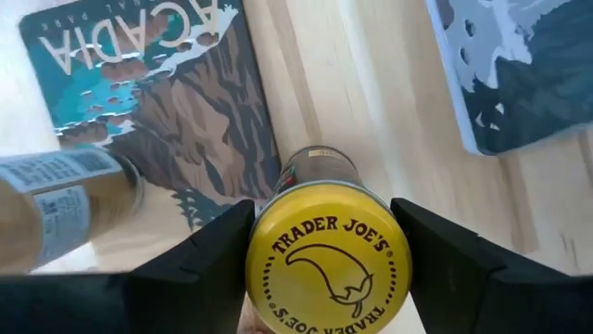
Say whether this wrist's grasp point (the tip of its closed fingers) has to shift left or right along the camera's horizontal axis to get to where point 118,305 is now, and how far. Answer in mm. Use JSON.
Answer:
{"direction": "left", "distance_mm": 32}

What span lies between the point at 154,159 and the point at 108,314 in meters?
0.20

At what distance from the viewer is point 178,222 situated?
0.22m

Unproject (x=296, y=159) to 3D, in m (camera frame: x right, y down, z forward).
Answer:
(0.001, -0.004, 0.170)

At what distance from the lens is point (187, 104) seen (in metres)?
0.21

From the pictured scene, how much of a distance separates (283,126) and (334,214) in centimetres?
13.5

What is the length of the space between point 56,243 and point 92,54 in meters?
0.13

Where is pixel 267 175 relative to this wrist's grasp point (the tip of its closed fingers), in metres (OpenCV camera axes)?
(-0.030, -0.012, 0.103)

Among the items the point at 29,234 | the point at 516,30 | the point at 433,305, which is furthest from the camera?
the point at 516,30

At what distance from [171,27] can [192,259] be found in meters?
0.19

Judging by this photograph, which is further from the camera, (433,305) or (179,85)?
(179,85)

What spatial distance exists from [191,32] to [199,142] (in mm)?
73

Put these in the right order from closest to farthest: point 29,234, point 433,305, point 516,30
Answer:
point 433,305
point 29,234
point 516,30

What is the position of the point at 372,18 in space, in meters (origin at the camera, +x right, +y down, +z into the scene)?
(0.051, -0.097, 0.198)

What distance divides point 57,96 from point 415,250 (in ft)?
0.81

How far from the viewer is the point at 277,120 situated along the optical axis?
21.1cm

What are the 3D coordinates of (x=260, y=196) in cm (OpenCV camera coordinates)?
(-2.4, 2.1, 21.4)

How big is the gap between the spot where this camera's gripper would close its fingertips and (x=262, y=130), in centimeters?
11.2

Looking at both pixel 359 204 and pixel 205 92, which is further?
pixel 205 92

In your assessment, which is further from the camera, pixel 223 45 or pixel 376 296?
pixel 223 45

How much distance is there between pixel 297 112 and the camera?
0.688 ft

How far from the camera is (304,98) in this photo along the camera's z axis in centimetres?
20.8

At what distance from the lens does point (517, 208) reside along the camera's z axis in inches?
8.23

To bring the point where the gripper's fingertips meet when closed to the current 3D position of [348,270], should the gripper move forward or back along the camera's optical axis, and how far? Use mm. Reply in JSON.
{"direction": "back", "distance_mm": 23}

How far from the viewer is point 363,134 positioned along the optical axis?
0.686 ft

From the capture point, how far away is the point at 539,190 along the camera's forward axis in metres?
0.21

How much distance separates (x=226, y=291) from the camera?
0.242 feet
